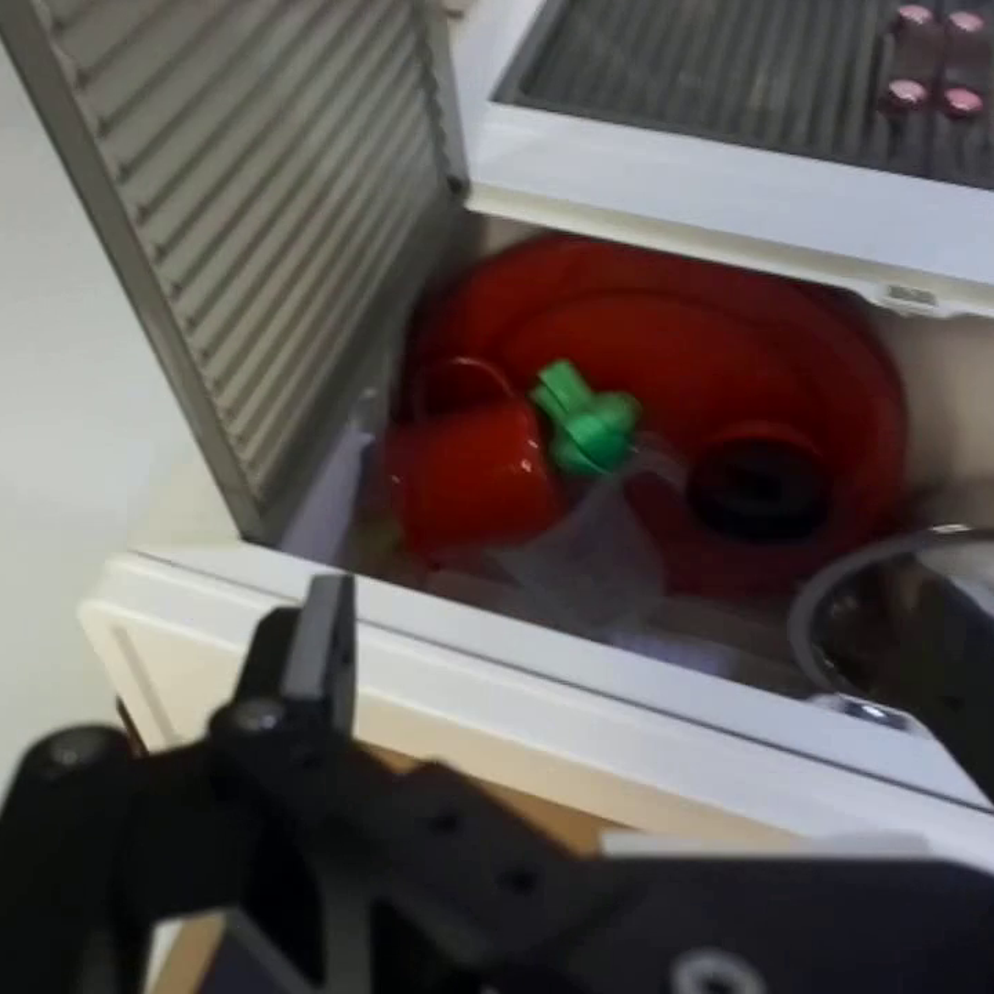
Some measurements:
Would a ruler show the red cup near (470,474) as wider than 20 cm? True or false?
false

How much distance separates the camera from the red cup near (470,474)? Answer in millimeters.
530 mm

